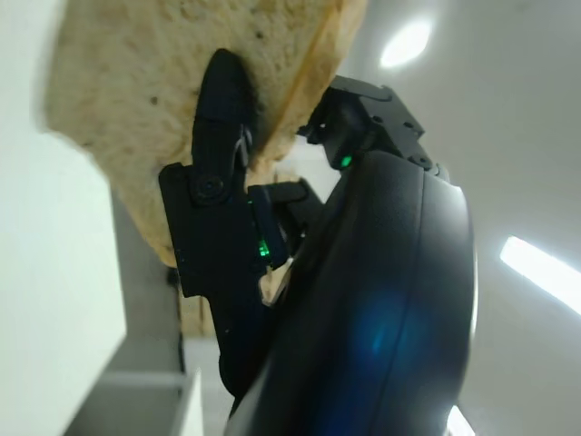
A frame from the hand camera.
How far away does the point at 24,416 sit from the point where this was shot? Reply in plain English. Estimated at 355 mm.
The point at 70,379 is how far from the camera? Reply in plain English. The point at 70,379 sits about 465 mm away.
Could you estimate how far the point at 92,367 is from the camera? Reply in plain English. 533 mm or so.
